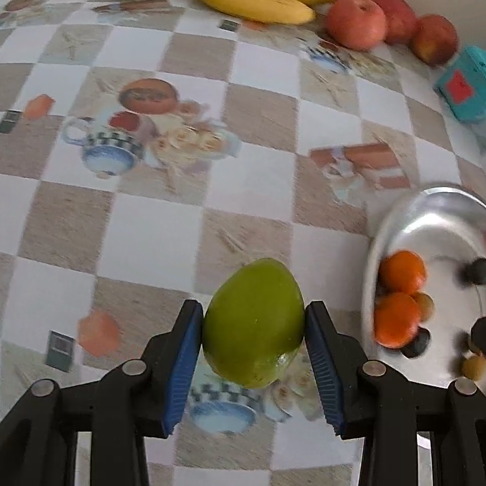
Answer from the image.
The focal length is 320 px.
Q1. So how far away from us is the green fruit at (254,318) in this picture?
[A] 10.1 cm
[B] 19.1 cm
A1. [A] 10.1 cm

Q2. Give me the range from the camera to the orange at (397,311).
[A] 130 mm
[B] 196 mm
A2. [B] 196 mm

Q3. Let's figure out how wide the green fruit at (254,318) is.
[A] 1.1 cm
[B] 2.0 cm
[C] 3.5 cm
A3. [C] 3.5 cm

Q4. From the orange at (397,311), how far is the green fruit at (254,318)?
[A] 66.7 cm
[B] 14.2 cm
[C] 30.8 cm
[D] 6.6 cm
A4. [B] 14.2 cm

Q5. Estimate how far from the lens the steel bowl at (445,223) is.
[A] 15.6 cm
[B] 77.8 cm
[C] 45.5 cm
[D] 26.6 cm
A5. [D] 26.6 cm

